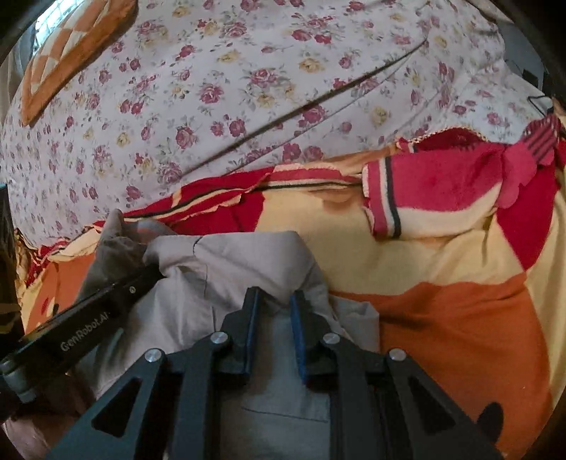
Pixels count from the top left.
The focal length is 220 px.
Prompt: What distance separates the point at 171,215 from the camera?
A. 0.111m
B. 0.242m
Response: B

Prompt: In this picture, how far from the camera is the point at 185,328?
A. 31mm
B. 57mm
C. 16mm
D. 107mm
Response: D

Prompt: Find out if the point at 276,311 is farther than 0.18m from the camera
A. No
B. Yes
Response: A

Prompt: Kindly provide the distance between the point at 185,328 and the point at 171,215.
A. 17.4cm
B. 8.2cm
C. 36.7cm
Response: A

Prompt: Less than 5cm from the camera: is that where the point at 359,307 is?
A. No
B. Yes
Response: A

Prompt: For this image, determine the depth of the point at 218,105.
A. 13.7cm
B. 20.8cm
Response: B

